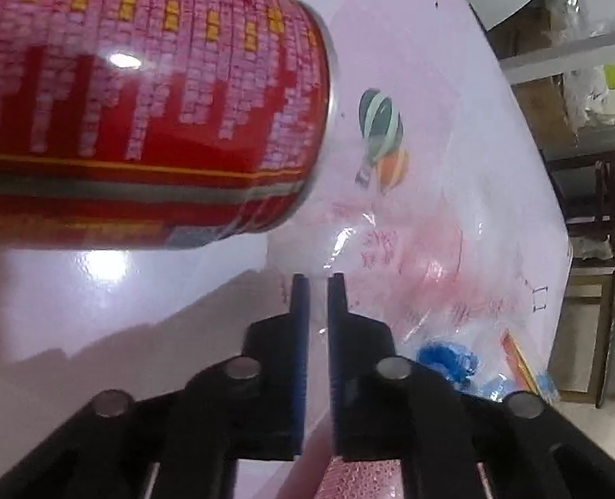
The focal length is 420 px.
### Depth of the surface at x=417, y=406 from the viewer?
7.1 cm

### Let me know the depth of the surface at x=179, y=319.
11.7 cm

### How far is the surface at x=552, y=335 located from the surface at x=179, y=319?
35.5 cm

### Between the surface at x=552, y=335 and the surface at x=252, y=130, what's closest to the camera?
The surface at x=252, y=130

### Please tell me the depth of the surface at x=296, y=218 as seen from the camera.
14.5 cm

